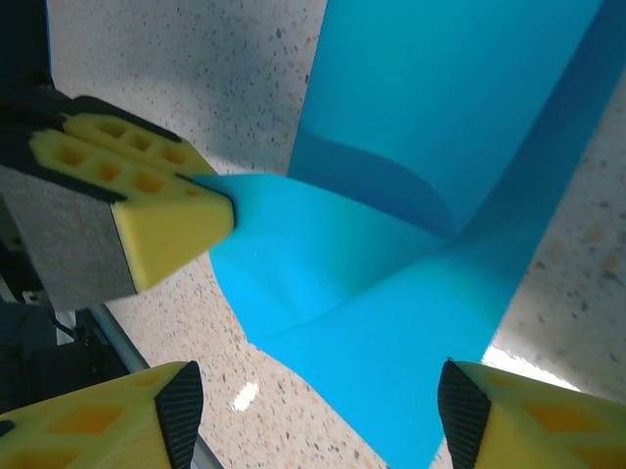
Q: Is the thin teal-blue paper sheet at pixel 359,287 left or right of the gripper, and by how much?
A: Right 1.5 cm.
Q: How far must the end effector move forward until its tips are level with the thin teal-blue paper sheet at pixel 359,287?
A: Approximately 4.8 cm.
